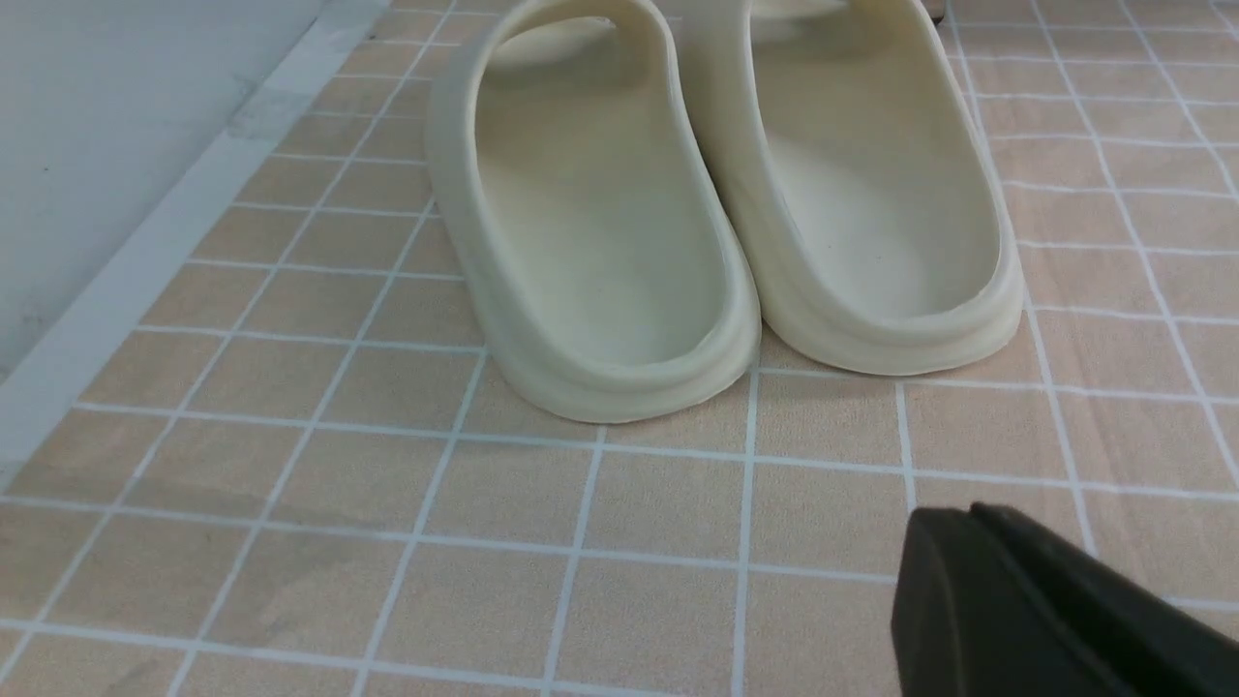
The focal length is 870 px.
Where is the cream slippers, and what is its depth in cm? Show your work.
Position in the image: (708, 197)
Edges: (448, 232), (978, 144)
Apparent size = √((978 - 448)² + (232 - 144)²) = 537 px
Physical size ≈ 19.8 cm
Distance = focal length × physical size / apparent size = 870 × 19.8 / 537 = 32.1 cm
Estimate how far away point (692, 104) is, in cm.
37.6
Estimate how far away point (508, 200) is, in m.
0.35
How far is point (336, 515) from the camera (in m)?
0.27
